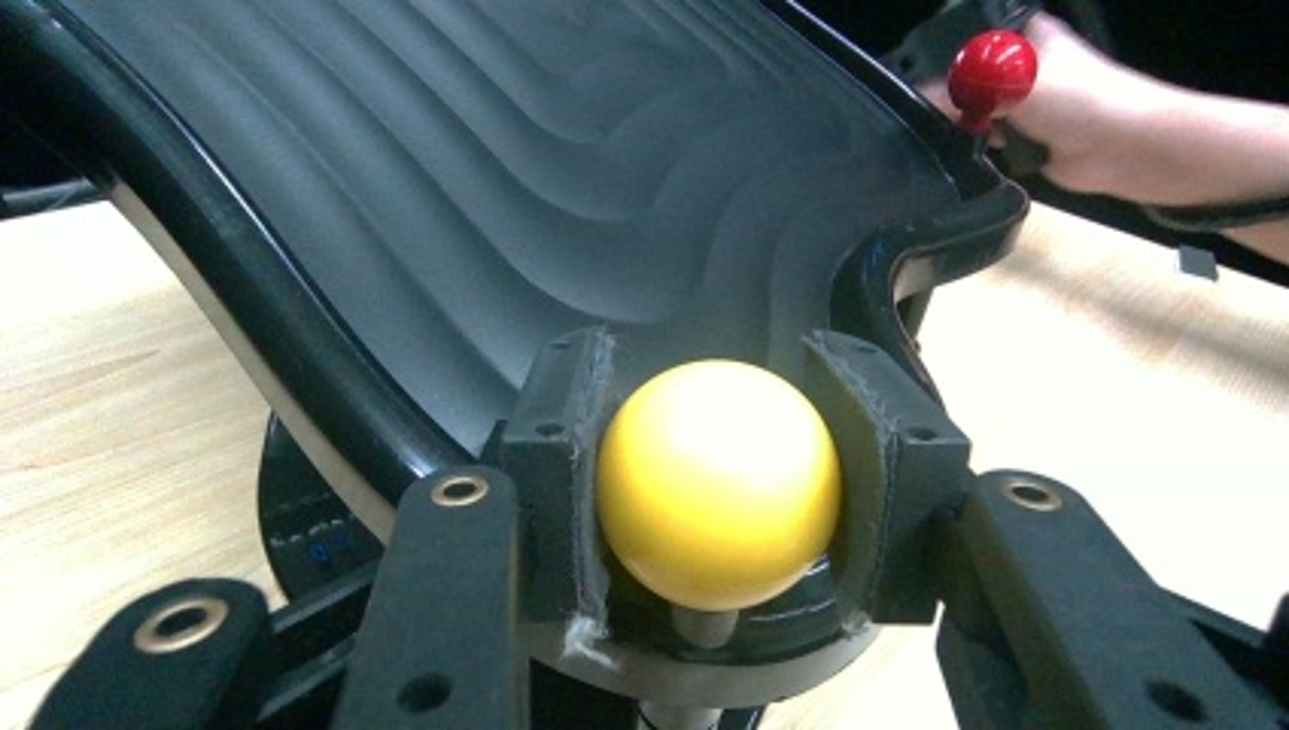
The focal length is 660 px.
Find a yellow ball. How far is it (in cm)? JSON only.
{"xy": [718, 472], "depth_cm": 7.7}
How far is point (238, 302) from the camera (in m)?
0.111
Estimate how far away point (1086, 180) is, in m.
0.381
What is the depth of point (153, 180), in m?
0.115
